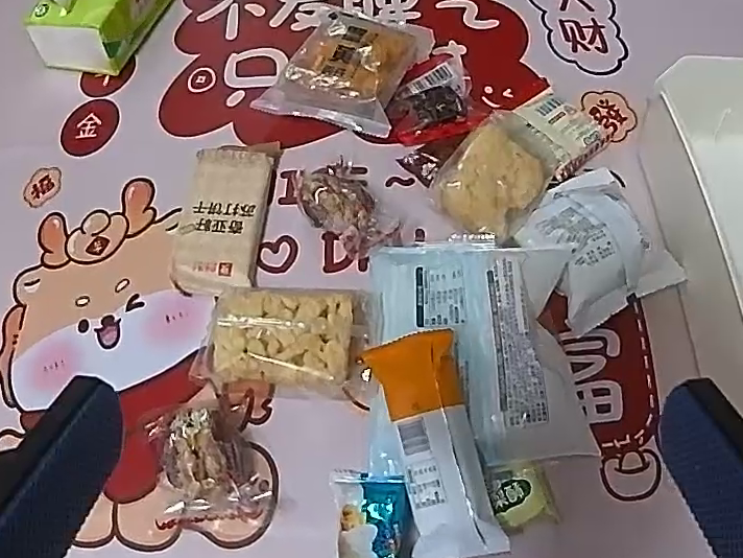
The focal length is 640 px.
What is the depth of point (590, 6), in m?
0.587
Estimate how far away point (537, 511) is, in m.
0.316
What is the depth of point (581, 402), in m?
0.369
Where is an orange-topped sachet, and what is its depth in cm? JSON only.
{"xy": [413, 382], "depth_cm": 33.9}
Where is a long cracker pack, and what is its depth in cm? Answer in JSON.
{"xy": [221, 213], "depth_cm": 43.9}
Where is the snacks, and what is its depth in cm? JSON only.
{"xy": [341, 204], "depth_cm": 42.2}
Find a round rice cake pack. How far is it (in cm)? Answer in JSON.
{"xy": [486, 179], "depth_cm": 42.3}
